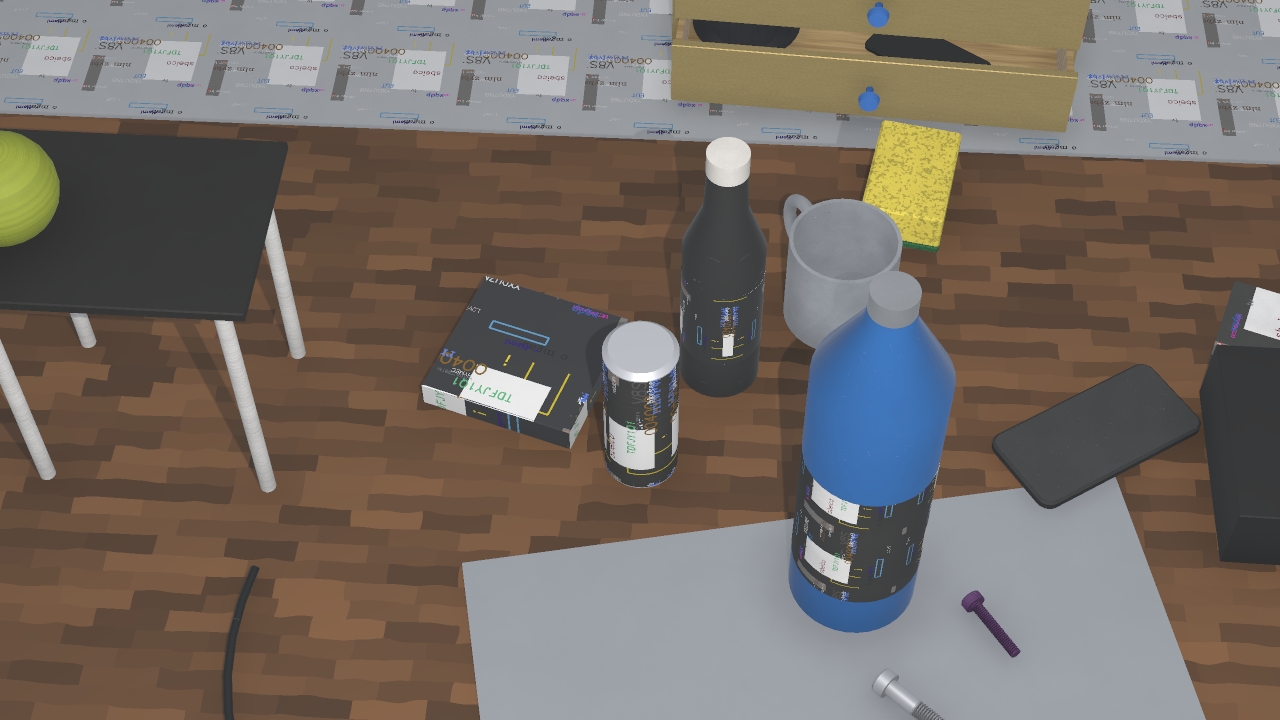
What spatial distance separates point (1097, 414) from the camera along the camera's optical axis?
1436 mm

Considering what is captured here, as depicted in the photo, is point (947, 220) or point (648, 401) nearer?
point (648, 401)

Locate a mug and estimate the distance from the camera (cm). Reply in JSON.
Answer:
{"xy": [835, 253], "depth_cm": 151.8}

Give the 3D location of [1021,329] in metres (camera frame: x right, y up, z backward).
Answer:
(0.294, 0.023, -1.500)

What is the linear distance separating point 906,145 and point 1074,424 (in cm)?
28.0

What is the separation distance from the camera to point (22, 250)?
1.267 meters

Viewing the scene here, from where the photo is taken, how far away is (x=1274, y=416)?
1.375m

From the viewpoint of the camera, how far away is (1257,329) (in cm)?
149.8

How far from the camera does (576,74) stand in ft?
8.474

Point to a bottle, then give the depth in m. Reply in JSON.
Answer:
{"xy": [869, 460], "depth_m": 1.173}

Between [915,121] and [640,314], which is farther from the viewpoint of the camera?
[915,121]

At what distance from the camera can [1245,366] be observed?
4.603 ft

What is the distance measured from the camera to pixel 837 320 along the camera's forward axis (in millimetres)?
1456

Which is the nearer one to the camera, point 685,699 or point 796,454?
point 685,699

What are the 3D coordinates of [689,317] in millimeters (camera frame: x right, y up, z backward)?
(36, 31, -1405)

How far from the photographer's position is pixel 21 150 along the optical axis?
4.045ft

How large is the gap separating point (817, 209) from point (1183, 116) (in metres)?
1.221

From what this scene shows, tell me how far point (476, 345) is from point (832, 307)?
268mm

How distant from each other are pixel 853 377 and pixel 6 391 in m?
0.590
